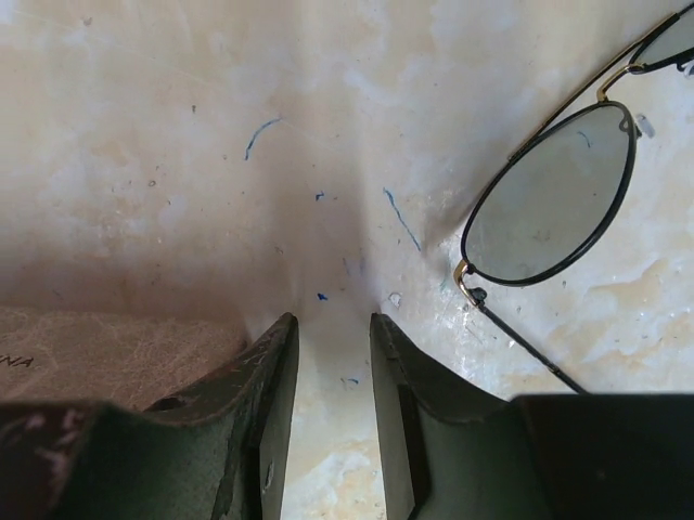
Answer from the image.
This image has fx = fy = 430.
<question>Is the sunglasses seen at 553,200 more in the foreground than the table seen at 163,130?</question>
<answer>Yep</answer>
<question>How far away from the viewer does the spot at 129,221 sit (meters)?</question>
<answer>0.145 m</answer>
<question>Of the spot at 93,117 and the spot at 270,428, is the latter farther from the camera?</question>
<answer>Nope</answer>
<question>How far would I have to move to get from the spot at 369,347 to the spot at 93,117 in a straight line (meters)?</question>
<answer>0.121 m</answer>
